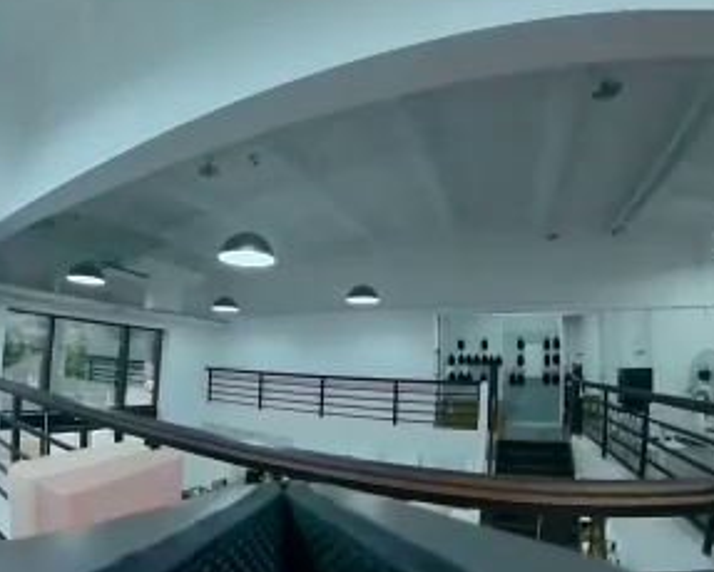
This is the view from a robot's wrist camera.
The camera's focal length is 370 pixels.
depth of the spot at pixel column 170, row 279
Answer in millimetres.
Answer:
approx. 5393 millimetres
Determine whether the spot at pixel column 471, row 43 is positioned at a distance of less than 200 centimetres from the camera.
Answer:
yes
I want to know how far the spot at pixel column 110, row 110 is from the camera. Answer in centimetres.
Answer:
approx. 159.3 centimetres
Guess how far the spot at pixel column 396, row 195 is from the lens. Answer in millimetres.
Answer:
approx. 5046 millimetres
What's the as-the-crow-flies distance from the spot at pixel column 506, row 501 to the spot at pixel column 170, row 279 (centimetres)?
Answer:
approx. 568.6 centimetres
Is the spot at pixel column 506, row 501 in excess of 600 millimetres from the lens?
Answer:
yes
